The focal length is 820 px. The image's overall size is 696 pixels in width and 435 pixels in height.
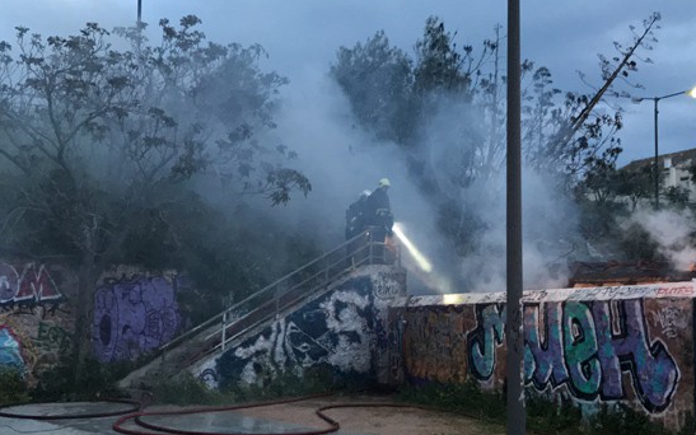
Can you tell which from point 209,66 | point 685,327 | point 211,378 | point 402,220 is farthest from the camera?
point 402,220

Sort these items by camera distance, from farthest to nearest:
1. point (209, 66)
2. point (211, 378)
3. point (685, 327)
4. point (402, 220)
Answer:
point (402, 220) → point (209, 66) → point (211, 378) → point (685, 327)

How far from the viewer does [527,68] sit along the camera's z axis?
25.6 m

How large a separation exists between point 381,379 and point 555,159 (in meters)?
10.2

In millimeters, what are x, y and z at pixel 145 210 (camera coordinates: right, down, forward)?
(-4783, -163, 19462)

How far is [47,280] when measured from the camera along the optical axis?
1958cm

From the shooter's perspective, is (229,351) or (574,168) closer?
(229,351)

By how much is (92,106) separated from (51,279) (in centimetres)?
424

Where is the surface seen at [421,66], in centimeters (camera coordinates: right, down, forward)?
(232, -473, 2577)

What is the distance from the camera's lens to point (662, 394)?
35.8ft

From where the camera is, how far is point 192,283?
2134 cm

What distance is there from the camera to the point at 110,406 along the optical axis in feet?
50.7

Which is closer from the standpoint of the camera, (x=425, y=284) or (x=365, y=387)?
(x=365, y=387)

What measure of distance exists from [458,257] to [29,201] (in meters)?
11.4

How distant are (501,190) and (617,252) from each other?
13.4 ft

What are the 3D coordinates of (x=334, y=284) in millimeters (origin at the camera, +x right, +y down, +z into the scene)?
(-310, 1486, 18182)

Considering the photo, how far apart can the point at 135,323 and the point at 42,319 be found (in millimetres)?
2238

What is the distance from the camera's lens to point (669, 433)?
10.6m

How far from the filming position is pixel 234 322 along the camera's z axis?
1759 cm

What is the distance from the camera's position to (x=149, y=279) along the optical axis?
20769 millimetres

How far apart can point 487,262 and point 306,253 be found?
5082 mm

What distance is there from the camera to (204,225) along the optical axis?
849 inches

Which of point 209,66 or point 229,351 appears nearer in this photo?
point 229,351
